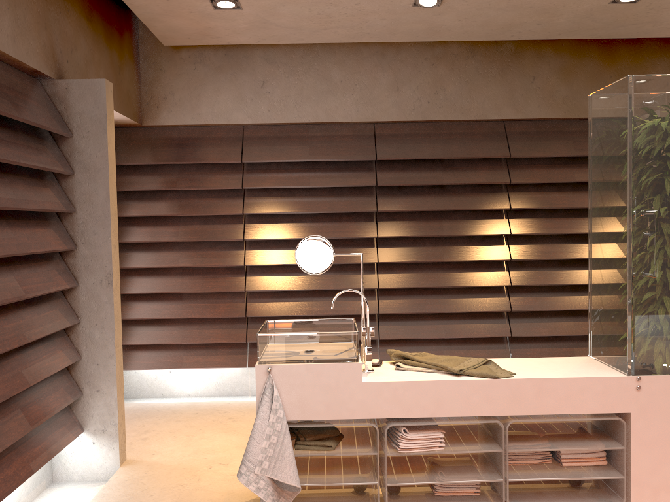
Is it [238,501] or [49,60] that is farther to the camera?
[49,60]

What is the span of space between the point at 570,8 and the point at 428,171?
1393 mm

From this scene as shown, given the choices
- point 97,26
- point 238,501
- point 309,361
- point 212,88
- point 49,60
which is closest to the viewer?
point 309,361

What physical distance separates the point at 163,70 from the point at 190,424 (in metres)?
2.52

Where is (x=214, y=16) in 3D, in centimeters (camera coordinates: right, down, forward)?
(-72, -140, 347)

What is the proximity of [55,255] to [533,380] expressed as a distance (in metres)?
2.33

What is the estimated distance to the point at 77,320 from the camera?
9.69ft

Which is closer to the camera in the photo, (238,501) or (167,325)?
(238,501)

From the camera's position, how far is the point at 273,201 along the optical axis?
4.28 metres

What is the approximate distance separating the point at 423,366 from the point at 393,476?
0.47m

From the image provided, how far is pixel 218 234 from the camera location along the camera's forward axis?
426cm

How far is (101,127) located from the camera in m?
2.94

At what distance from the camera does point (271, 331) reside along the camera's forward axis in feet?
8.71

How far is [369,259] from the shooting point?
427 cm

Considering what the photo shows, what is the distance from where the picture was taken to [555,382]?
92.0 inches

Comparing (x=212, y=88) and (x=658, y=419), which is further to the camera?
(x=212, y=88)

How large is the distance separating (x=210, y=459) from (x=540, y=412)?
173cm

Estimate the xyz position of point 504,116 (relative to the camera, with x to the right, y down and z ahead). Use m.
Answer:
(1.26, -1.00, 4.30)

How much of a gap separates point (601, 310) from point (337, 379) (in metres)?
1.21

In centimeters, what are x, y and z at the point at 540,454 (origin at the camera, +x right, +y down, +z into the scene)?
(89, 88, 250)

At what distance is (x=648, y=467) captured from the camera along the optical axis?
2358 mm

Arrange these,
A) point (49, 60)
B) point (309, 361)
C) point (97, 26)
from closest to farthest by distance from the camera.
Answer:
point (309, 361) → point (49, 60) → point (97, 26)

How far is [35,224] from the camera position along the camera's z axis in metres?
2.68
